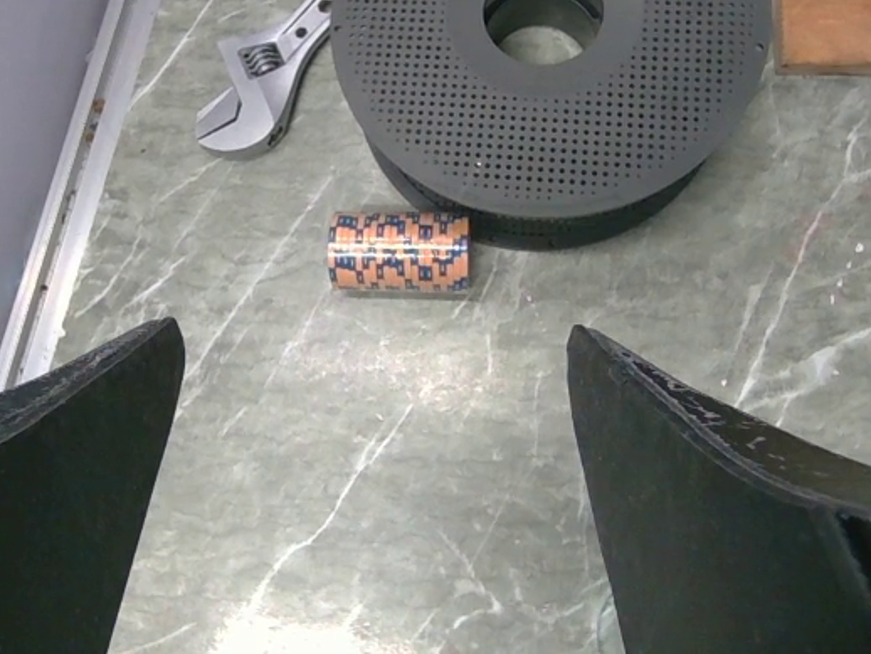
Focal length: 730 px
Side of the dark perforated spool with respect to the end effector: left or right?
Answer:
Right
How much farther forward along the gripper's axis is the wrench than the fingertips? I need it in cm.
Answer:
Approx. 23.7 centimetres
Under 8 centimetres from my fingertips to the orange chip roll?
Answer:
Nope
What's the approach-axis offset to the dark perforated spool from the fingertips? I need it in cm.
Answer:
Approx. 26.7 centimetres
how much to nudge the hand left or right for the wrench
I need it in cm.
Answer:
7.3 centimetres to the left
